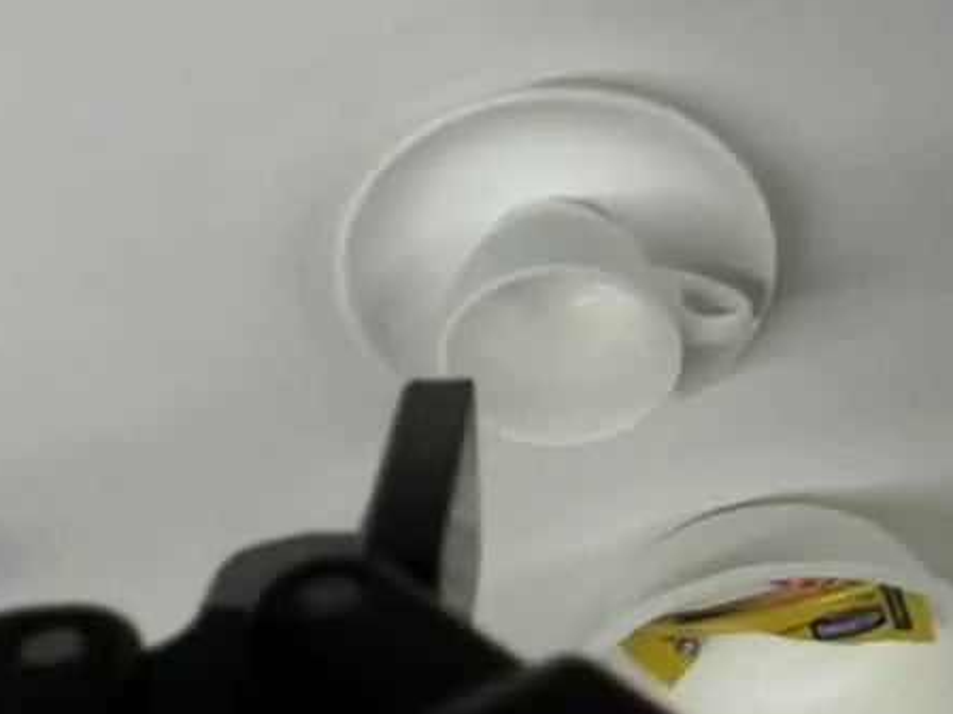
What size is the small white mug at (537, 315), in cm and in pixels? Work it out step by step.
True size ~ 6.7 cm
Opposite edges: (457, 270), (672, 391)
Apparent size = sqrt((672 - 457)**2 + (391 - 270)**2) = 247 px
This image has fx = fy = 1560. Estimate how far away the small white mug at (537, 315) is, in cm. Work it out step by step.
Depth = focal length * true size / apparent size = 1560 * 6.7 / 247 = 42.3 cm
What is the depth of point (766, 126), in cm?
42.1
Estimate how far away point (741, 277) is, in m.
0.44
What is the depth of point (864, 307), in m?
0.46
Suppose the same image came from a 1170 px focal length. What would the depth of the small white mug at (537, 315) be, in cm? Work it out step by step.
Depth = focal length * true size / apparent size = 1170 * 6.7 / 247 = 31.7 cm
